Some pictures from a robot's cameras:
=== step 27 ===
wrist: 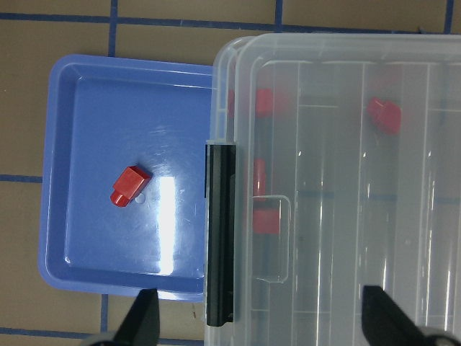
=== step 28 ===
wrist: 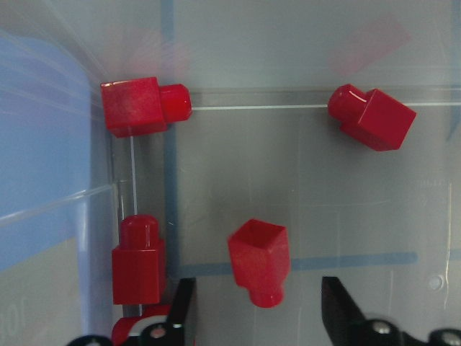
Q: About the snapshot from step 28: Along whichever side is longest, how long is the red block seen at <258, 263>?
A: It's 2.5in long.
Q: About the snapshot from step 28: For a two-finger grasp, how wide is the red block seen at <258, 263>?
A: 1.7in or so.
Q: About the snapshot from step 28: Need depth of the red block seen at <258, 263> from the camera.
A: Maybe 8.6in.
